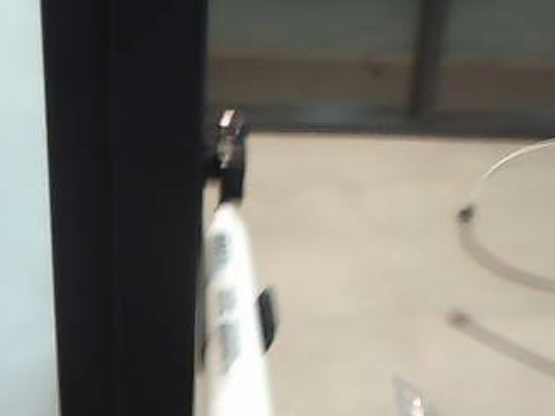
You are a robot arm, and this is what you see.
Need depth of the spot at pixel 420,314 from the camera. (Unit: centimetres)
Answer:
157.5 cm.
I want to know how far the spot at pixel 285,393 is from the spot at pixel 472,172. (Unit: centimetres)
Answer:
Straight line: 105.3 cm.
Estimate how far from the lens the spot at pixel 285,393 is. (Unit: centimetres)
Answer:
About 132.8 cm.
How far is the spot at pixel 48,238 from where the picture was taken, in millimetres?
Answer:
The spot at pixel 48,238 sits about 194 mm away.
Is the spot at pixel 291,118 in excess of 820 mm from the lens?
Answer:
Yes.
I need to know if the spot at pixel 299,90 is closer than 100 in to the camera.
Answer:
Yes.
